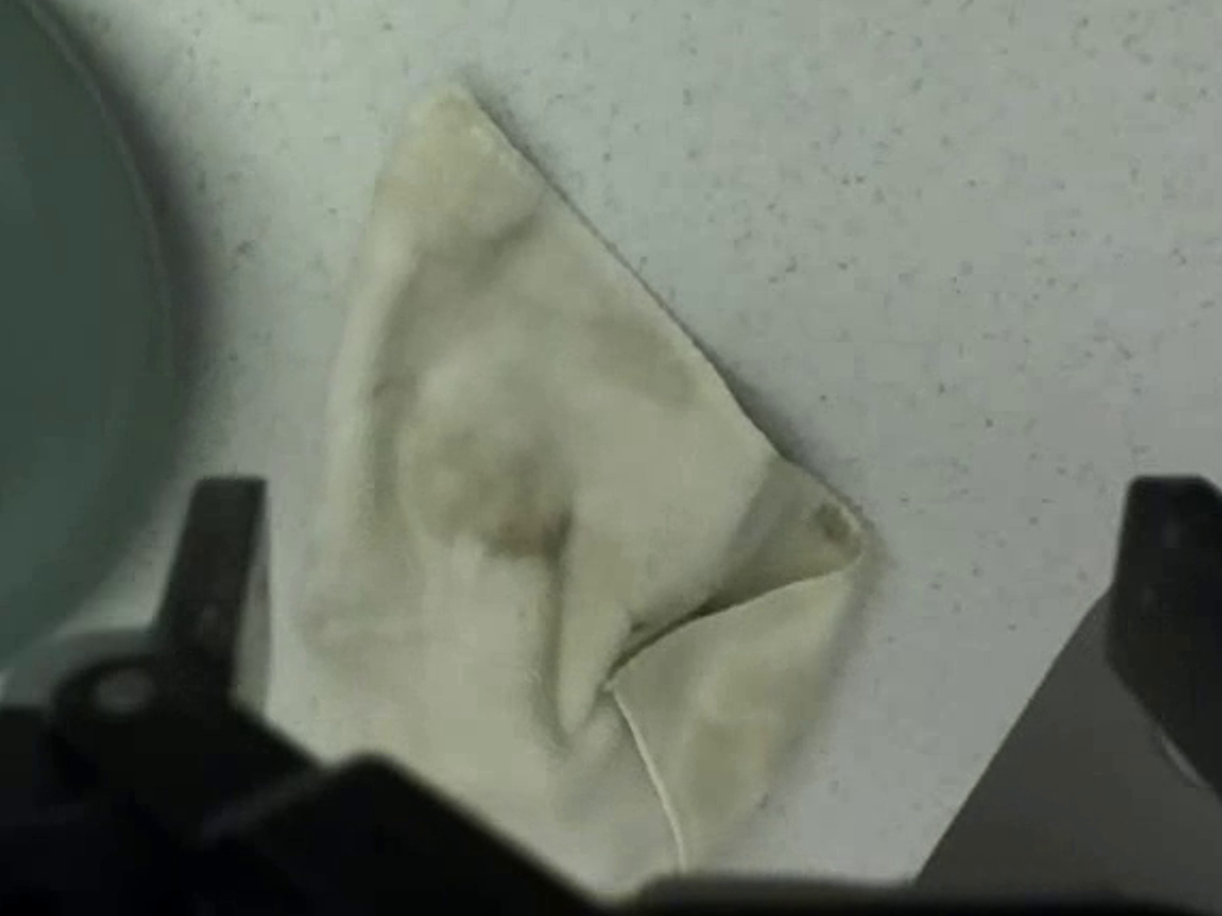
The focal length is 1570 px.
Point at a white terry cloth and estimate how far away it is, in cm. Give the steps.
Location: (578, 578)
Endpoints: (329, 391), (830, 643)
Span in pixels = sqrt((830 - 329)^2 + (643 - 391)^2) = 561 px
True span: about 15.1 cm
Depth = focal length * true span / span in pixels = 1570 * 15.1 / 561 = 42.3 cm
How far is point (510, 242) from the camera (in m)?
0.40
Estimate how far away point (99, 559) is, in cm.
44.3
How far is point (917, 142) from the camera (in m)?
0.39
